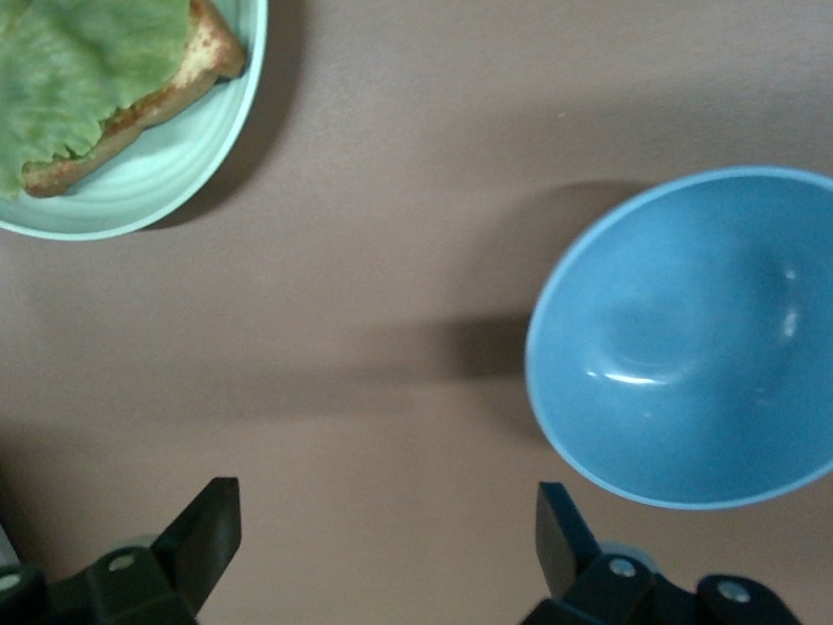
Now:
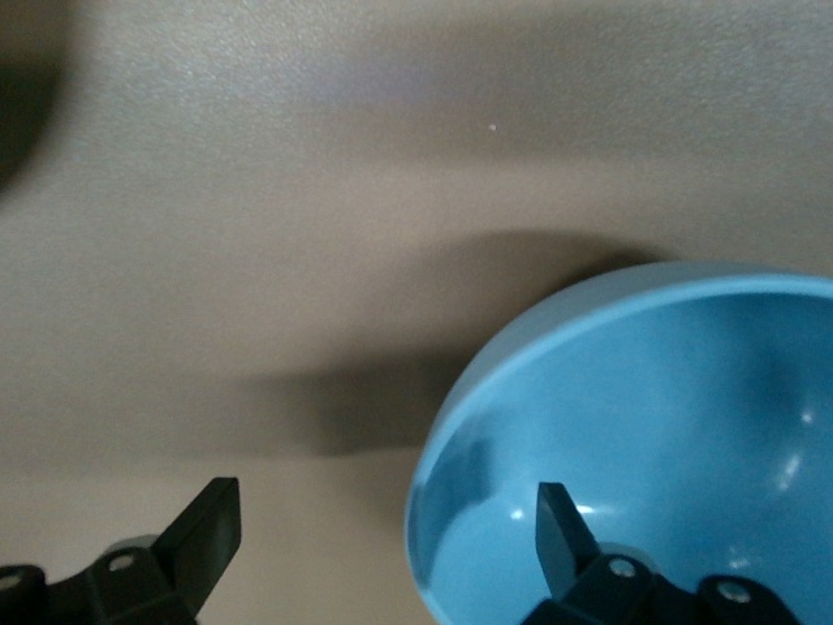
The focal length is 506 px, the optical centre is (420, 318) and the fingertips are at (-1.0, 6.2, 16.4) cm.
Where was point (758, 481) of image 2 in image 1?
[768, 333]
